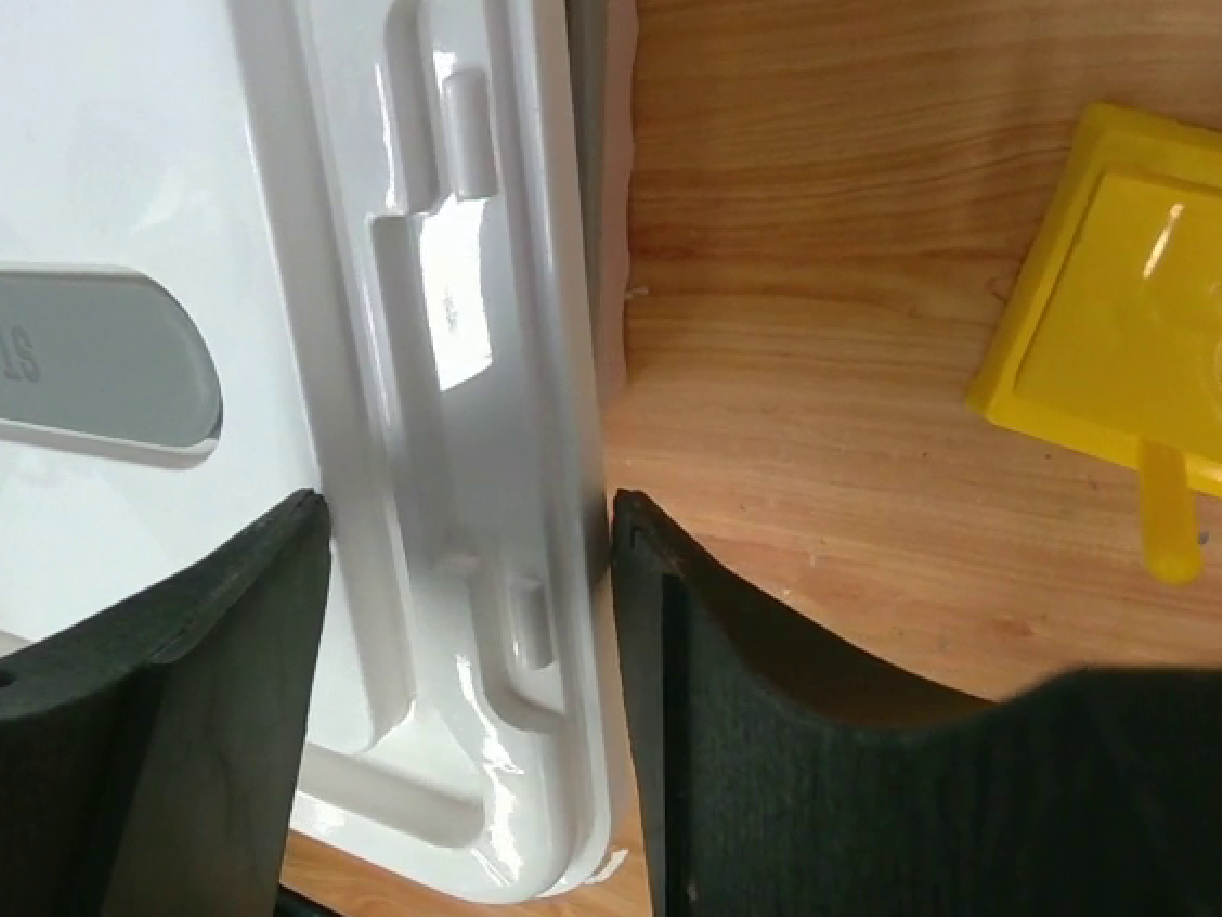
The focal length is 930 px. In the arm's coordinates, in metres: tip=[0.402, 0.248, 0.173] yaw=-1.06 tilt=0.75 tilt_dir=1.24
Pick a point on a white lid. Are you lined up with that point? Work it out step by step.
White lid: at (111, 131)
Spot straight below the gripper: (469, 513)
Gap right in the picture: about -0.060 m
Gap up in the picture: about 0.058 m
Picture right, in the arm's axes = (cos(yaw), sin(yaw)) = (cos(-1.06), sin(-1.06)) = (0.489, -0.872)
Picture up, in the arm's axes = (-sin(yaw), cos(yaw)) = (0.872, 0.489)
Move = gap right * picture right + gap up * picture up = -0.060 * (0.489, -0.872) + 0.058 * (0.872, 0.489) = (0.021, 0.081) m
New position = tip + move = (0.402, 0.248) + (0.021, 0.081) = (0.423, 0.329) m
Distance to move = sqrt(0.021^2 + 0.081^2) = 0.084 m
Lined up (within 0.02 m)? 0.084 >= 0.02, so no
